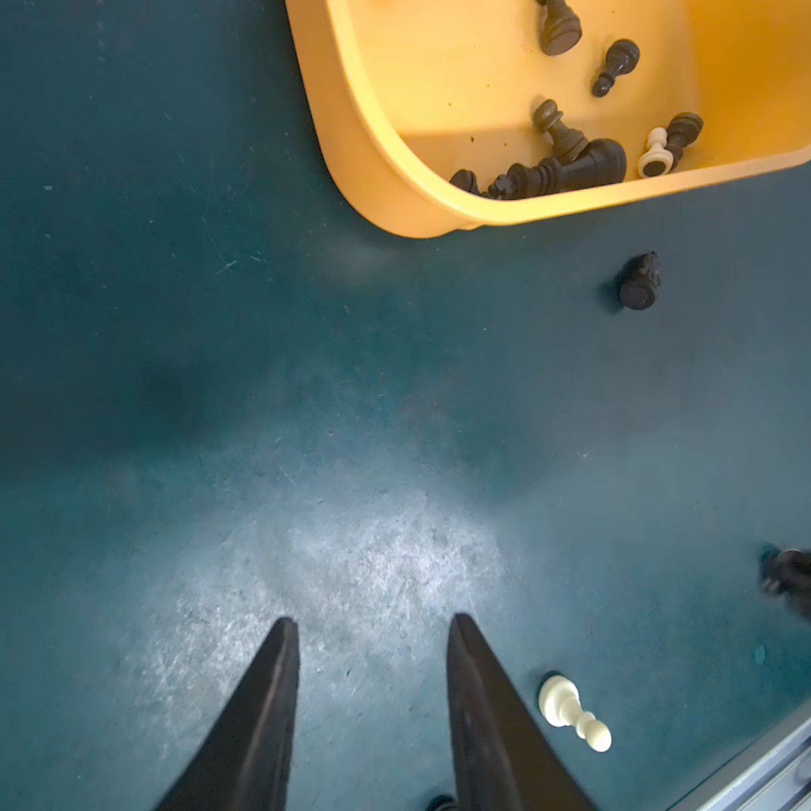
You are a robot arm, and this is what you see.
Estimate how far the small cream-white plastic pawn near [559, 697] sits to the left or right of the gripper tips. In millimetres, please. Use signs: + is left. -92
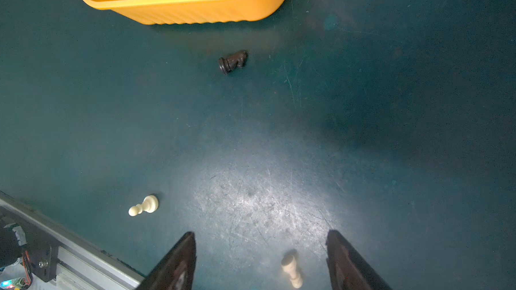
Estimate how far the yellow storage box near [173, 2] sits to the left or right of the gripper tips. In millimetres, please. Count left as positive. 75
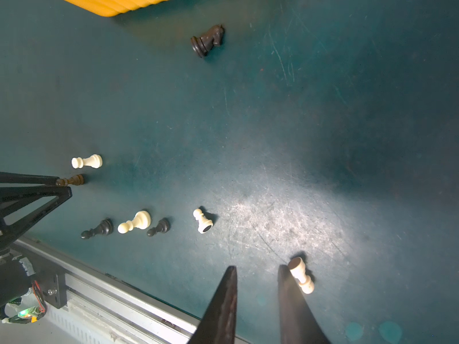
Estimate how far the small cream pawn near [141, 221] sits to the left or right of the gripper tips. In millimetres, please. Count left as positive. 137
